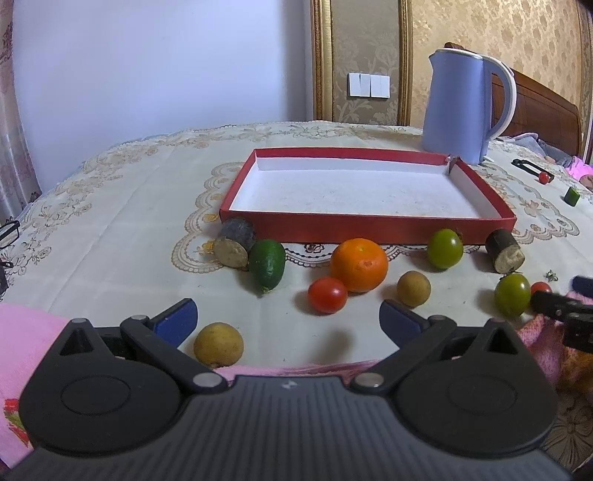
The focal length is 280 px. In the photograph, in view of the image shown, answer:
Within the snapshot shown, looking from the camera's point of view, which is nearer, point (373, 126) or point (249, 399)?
point (249, 399)

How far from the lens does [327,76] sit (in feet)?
2.671

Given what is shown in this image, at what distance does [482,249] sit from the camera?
0.235 metres

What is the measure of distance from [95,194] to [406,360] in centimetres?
49.0

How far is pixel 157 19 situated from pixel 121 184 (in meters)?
0.732

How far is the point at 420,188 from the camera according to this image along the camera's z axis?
0.343m

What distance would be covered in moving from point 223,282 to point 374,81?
0.944m

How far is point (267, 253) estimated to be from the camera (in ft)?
0.661

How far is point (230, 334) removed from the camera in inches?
5.88

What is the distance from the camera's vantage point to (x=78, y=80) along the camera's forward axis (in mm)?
673

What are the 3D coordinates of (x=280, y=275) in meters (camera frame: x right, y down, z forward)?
(-0.007, 0.030, 0.202)

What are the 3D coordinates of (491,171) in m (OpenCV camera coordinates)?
(0.390, -0.122, 0.423)

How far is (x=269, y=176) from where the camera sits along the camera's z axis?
38.0 cm

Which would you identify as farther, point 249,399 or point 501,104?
point 501,104

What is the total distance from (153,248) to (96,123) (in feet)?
2.968

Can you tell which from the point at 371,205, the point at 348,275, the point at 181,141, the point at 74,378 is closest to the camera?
the point at 74,378

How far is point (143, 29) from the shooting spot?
66.1 cm

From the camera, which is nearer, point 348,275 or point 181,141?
point 348,275

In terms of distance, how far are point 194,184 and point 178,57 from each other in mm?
711

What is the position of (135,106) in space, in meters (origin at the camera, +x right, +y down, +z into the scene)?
(-0.557, -0.462, 0.803)

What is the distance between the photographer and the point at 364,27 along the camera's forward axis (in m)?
0.748

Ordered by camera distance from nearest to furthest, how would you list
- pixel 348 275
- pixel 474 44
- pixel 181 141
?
pixel 348 275 < pixel 181 141 < pixel 474 44

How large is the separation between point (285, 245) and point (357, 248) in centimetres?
7.6
